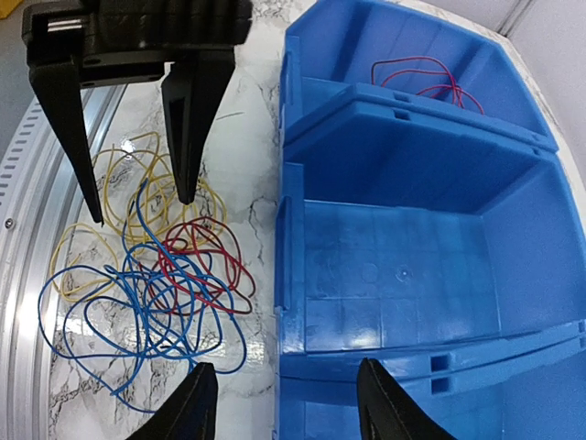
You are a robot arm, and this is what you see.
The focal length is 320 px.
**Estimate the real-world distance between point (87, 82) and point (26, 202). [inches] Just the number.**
7.1

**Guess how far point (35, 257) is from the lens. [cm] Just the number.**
21.4

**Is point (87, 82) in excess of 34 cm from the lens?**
no

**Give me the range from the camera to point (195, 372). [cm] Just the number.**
8.3

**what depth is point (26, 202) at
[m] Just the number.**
0.231

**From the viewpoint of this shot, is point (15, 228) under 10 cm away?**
no

